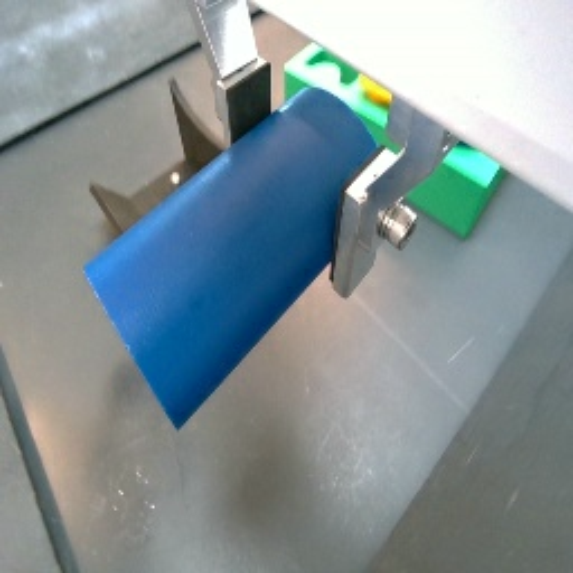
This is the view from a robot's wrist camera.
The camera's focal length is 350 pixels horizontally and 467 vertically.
**Question:** How much distance separates the camera from point column 484, row 399? Use inches. Roughly is fine.
**Answer:** 10

**Question:** In terms of depth, which comes first from the camera: point column 186, row 348 or point column 128, row 381?
**Answer:** point column 186, row 348

**Question:** Tell me the distance from the camera to point column 265, row 421. Use inches. Roughly is fine.
**Answer:** 10

**Question:** Estimate the camera's range to point column 341, row 401. Use inches. Roughly is fine.
**Answer:** 10

**Question:** Report the depth value at point column 160, row 137. Use inches. Roughly is fine.
**Answer:** 16

**Question:** How far is point column 160, row 137 to point column 341, row 401? Use inches. Roughly is fine.
**Answer:** 12

**Question:** Give the depth of point column 157, row 110 relative to the camera. Use inches. Roughly is fine.
**Answer:** 18

**Question:** How long would a straight line from point column 484, row 399 to point column 265, row 421 be? Use inches. Roughly is fine.
**Answer:** 6

